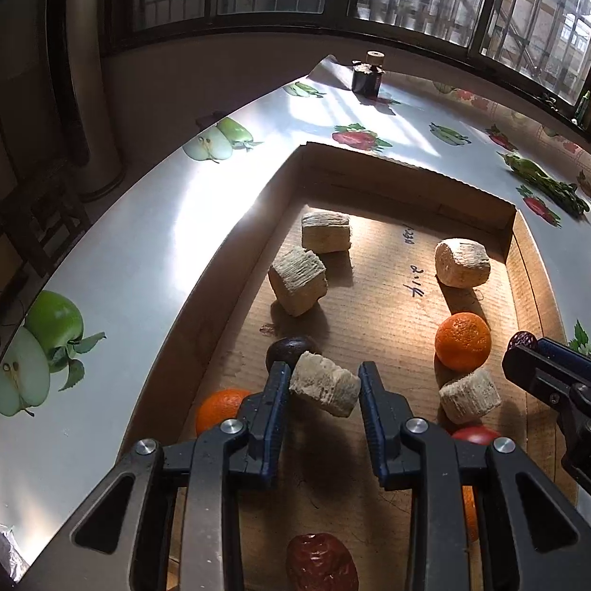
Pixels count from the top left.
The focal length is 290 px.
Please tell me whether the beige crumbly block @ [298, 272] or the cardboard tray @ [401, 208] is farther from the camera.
the cardboard tray
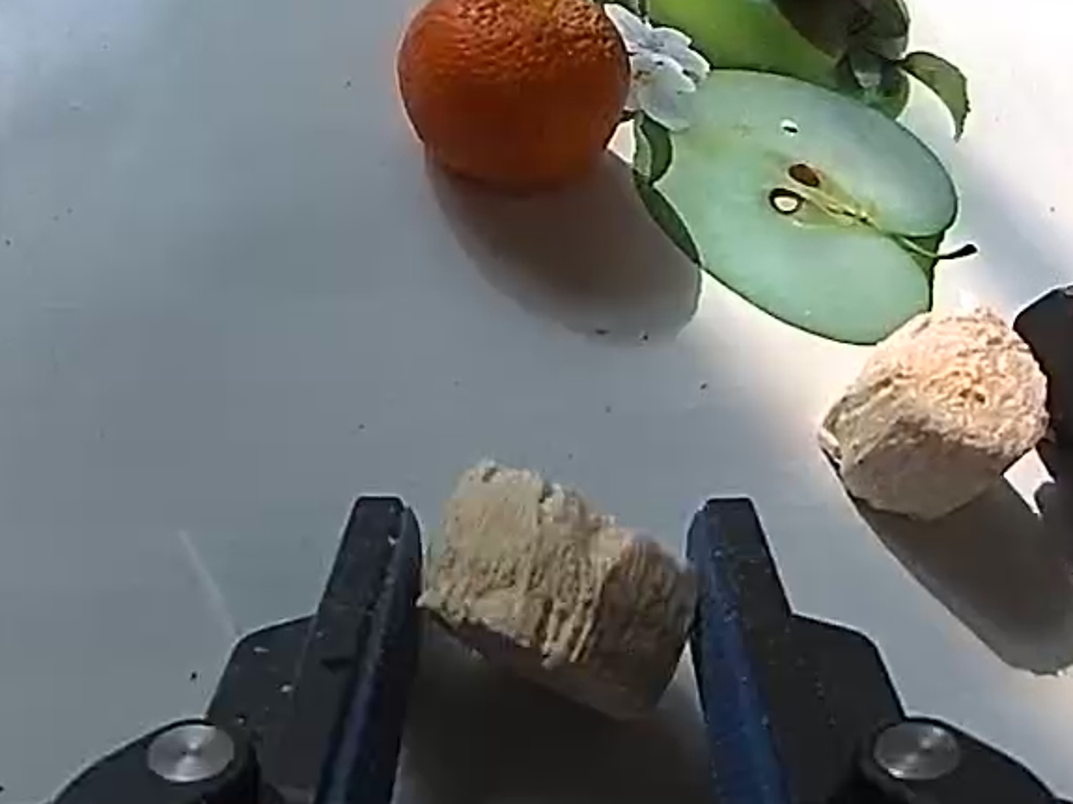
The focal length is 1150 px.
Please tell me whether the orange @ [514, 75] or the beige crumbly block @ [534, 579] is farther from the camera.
the orange
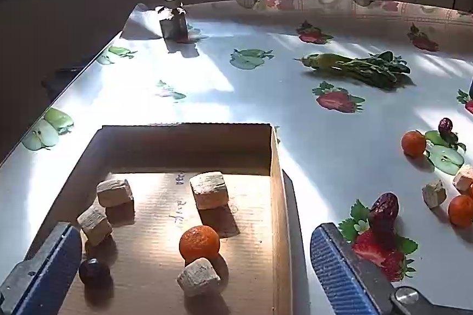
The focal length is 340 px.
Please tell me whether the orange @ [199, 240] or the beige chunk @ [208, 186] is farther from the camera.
the beige chunk
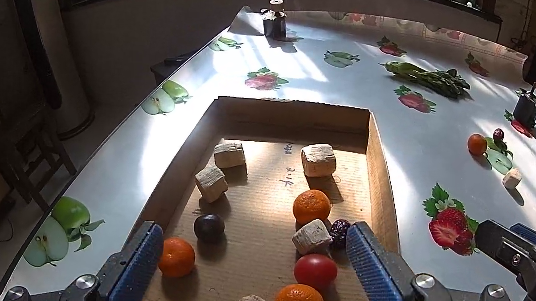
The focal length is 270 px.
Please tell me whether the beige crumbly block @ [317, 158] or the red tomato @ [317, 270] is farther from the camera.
the beige crumbly block
